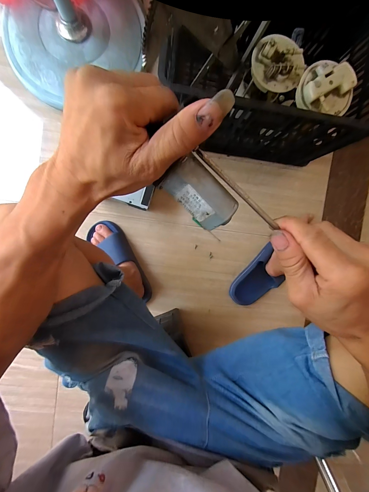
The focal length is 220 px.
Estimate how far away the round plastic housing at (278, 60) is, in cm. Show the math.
Opposite edges: (278, 34), (278, 93)
Real span ≈ 12.6 cm
Span in the image = 93 − 34 = 59 px
Depth = focal length × real span / span in the image = 220 × 12.6 / 59 = 47.0 cm
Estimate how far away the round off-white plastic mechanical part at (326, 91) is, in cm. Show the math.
Opposite edges: (296, 87), (355, 87)
Real span ≈ 12.1 cm
Span in the image = 355 − 296 = 59 px
Depth = focal length × real span / span in the image = 220 × 12.1 / 59 = 45.1 cm
